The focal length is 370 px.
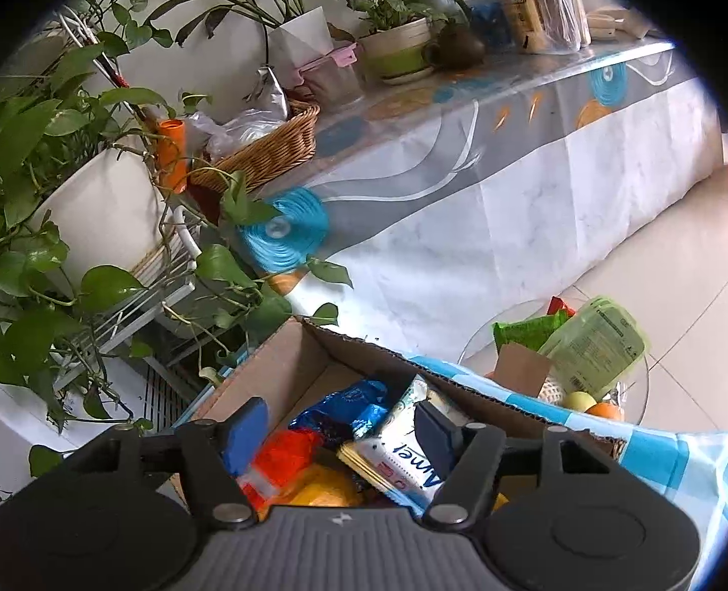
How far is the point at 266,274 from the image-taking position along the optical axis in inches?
16.69

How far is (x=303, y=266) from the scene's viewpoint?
17.98 inches

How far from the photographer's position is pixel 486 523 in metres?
0.05

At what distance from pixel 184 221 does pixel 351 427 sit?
28.0 cm

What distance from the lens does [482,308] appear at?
1.962 ft

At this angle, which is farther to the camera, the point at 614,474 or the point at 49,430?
the point at 49,430

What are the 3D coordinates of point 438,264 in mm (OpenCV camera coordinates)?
(106, -44, 526)

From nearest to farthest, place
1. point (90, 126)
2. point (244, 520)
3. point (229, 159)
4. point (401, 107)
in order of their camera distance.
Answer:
point (244, 520), point (90, 126), point (229, 159), point (401, 107)

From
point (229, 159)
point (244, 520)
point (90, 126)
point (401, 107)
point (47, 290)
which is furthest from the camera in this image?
point (401, 107)

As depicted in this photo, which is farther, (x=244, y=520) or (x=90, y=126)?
(x=90, y=126)

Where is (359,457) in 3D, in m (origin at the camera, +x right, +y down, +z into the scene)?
(-0.002, 0.094, 0.203)

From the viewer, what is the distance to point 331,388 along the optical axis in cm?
34.7

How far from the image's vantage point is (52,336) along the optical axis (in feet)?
0.80

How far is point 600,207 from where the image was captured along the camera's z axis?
577mm

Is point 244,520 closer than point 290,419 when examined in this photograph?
Yes

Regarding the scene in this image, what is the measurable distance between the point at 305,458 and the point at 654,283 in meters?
0.73

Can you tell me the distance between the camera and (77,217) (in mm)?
273

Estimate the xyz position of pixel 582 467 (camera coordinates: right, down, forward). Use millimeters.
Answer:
(51, 38, 69)

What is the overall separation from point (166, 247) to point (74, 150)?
161mm

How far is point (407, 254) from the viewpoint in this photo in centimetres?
50.0

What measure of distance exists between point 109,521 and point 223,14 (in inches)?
28.72

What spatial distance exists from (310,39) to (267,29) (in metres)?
0.13

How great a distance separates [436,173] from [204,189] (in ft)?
1.00
